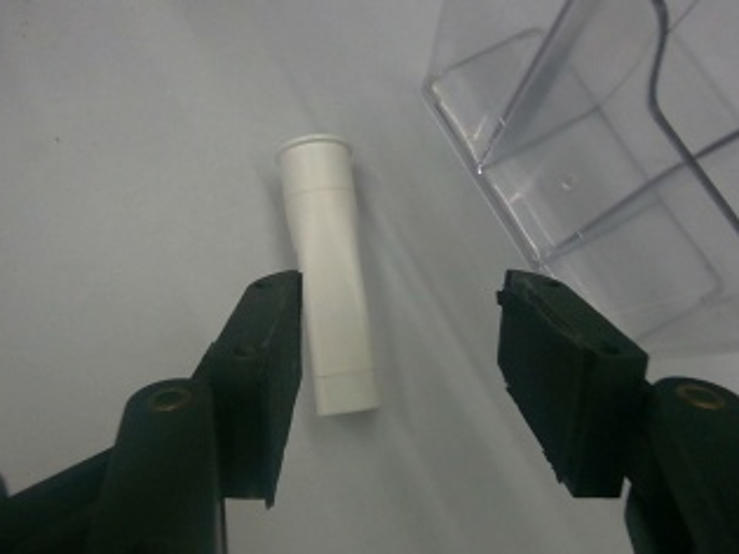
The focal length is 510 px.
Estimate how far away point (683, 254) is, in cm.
18.3
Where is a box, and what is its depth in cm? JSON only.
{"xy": [669, 177], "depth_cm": 19.0}
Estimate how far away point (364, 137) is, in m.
0.194
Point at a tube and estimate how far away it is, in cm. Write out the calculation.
Pixel: (329, 275)
Edges: (311, 137), (348, 412)
Apparent size = √((348 − 311)² + (412 − 137)²) = 277 px
Real size ≈ 8.8 cm
Depth = focal length × real size / apparent size = 510 × 8.8 / 277 = 16.2 cm
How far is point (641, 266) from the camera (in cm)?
18.3
